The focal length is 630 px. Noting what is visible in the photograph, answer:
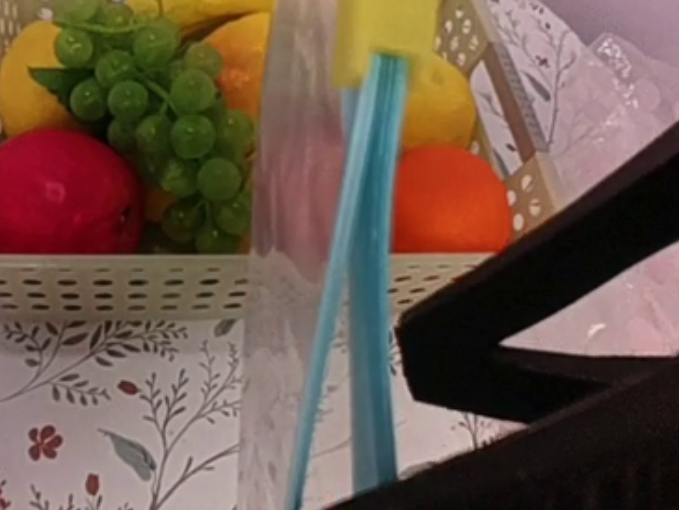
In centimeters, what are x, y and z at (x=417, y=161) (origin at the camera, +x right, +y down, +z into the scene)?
(4.0, -4.7, 31.6)

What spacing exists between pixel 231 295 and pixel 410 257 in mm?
79

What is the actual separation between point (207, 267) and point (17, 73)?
0.141 m

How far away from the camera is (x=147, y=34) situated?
0.825 feet

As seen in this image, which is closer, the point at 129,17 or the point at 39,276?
the point at 39,276

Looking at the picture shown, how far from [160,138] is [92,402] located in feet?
0.413

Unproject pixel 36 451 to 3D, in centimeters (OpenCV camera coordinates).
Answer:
(-13.5, 9.0, 25.4)

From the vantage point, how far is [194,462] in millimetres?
277

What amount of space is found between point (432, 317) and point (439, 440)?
24.1 cm

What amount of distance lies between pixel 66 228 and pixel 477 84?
255mm

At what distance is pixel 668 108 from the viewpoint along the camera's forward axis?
0.460 m

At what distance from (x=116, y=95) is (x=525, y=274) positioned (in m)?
0.207

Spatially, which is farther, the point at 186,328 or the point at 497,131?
the point at 497,131

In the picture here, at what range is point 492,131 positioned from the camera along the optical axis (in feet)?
1.224

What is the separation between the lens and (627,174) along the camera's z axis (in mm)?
90

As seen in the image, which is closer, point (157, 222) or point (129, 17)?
point (129, 17)

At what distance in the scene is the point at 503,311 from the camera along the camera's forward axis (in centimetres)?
9.6

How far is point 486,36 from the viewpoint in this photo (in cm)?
35.9

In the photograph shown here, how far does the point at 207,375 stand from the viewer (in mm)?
298

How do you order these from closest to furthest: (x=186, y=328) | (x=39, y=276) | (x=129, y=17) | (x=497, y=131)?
(x=39, y=276) < (x=129, y=17) < (x=186, y=328) < (x=497, y=131)

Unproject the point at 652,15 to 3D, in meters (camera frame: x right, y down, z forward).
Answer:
(0.306, -0.227, 0.537)

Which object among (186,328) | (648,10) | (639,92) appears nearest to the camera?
(186,328)

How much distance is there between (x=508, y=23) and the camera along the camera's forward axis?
0.515 meters
